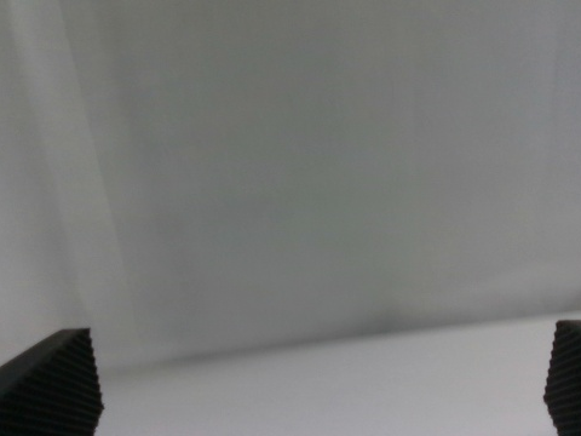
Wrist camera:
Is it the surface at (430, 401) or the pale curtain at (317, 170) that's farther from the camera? I'd go with the pale curtain at (317, 170).
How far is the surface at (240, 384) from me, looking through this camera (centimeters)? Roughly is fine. About 59 cm.
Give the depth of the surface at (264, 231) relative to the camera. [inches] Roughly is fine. Estimated at 24 in.
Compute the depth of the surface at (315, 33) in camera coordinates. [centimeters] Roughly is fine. I'd estimate 55 cm.
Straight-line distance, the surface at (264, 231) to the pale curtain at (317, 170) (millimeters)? Somewhere around 92 mm.
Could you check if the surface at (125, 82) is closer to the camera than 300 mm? No.
